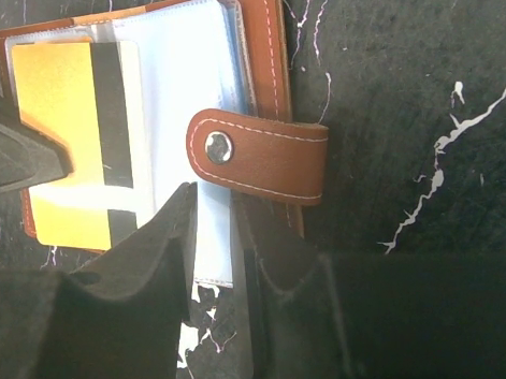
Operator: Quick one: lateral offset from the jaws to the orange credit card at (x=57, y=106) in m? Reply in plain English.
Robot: That's 0.056 m to the left.
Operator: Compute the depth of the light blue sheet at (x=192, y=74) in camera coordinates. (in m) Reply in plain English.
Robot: 0.148 m, roughly.
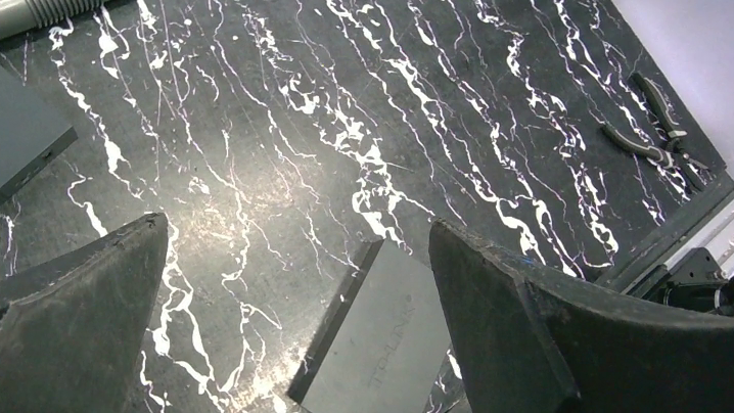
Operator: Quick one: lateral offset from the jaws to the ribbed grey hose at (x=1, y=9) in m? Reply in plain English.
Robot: That's 0.242 m to the left.
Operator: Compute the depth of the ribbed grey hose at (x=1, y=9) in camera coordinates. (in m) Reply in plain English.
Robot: 0.353 m, roughly.
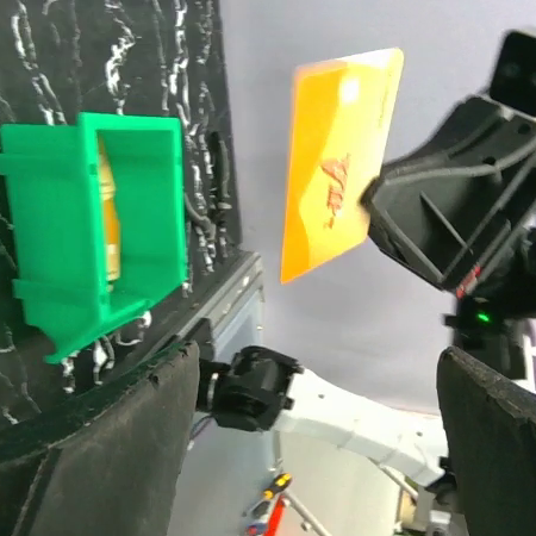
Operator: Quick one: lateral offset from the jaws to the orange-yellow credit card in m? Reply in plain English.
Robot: That's 0.009 m to the right.
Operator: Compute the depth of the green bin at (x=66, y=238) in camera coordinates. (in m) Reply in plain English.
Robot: 0.354 m, roughly.
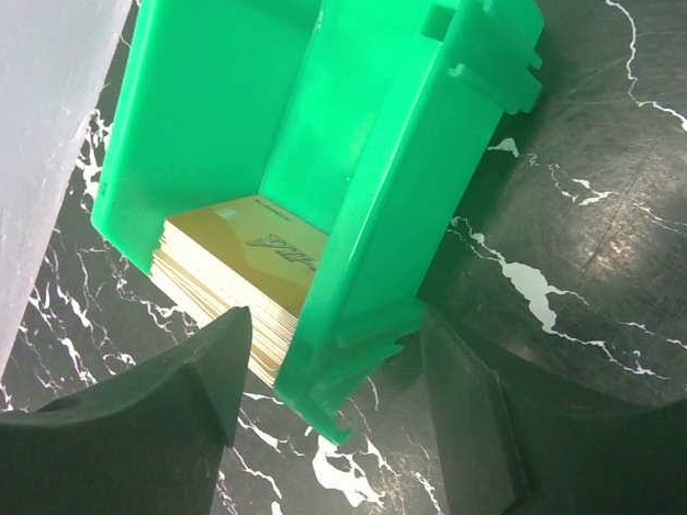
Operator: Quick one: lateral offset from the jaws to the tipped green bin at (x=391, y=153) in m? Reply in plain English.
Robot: That's 0.020 m to the right.
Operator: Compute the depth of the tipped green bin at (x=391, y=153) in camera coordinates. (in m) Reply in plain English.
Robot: 0.117 m, roughly.
